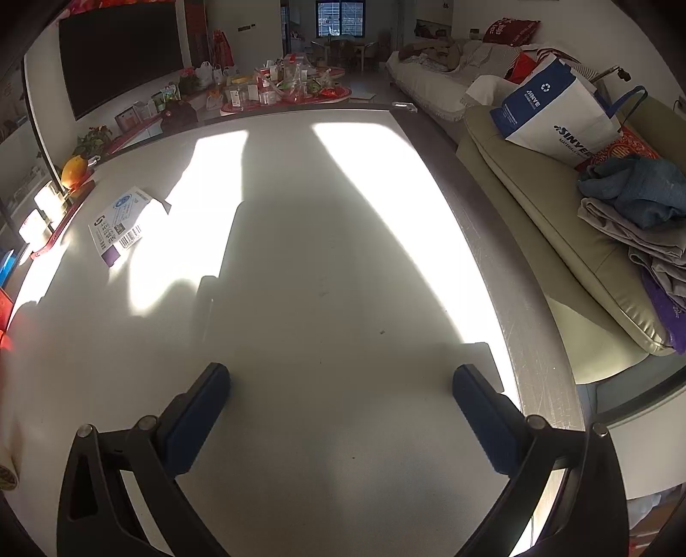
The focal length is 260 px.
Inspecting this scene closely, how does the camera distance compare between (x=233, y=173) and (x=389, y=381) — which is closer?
(x=389, y=381)

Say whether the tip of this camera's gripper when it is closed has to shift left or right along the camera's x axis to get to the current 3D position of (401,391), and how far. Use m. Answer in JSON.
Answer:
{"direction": "right", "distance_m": 0.025}

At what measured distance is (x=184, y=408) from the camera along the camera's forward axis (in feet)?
0.229

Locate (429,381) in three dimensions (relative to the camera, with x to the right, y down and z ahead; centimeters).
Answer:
(3.9, 4.2, 11.0)

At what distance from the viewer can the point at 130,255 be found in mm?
161

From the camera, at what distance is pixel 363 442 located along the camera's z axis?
0.095 meters

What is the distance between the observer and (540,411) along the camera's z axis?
9.4cm

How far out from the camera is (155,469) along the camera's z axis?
4.0 cm

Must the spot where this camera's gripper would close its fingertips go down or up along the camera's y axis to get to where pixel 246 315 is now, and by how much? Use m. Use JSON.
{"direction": "up", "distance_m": 0.022}

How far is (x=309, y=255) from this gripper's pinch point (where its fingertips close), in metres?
0.066

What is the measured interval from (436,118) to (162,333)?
183.5 centimetres

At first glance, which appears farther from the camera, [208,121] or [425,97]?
[425,97]

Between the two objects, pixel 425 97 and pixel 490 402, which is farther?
pixel 425 97

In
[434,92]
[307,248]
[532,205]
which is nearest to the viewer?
[307,248]

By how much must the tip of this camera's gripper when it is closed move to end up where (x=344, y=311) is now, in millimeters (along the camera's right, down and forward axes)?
(0, -25, 4)

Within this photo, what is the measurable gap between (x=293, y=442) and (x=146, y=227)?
202 mm

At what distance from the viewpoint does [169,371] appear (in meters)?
0.110

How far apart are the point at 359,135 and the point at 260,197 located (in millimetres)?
159

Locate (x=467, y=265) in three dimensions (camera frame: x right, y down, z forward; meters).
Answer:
(0.078, -0.014, 0.151)

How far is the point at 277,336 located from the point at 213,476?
76 millimetres

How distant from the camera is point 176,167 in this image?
247 millimetres

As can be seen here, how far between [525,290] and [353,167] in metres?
0.176

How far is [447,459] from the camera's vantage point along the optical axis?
88 millimetres

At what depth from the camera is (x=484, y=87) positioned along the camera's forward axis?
0.727 m

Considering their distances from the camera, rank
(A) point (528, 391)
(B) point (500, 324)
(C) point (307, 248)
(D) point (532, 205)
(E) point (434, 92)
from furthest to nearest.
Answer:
(E) point (434, 92), (D) point (532, 205), (C) point (307, 248), (B) point (500, 324), (A) point (528, 391)

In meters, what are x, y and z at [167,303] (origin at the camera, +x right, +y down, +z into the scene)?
(-0.107, 0.009, 0.135)

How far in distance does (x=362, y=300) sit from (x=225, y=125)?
0.384 m
